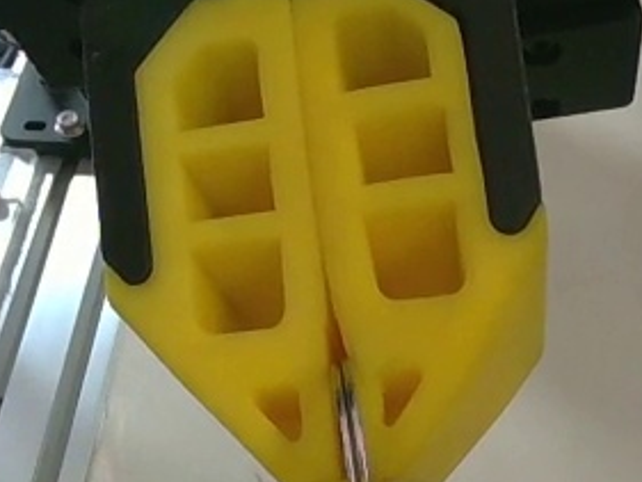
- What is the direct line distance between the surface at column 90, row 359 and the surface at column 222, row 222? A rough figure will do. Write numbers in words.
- eleven inches
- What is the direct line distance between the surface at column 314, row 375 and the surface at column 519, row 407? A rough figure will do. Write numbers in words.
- eleven inches
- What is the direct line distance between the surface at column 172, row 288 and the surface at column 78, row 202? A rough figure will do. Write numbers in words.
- thirteen inches
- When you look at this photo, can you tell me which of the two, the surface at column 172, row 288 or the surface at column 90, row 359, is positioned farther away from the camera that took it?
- the surface at column 90, row 359
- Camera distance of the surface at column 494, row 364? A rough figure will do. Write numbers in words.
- four inches
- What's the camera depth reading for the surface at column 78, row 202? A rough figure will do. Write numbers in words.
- sixteen inches
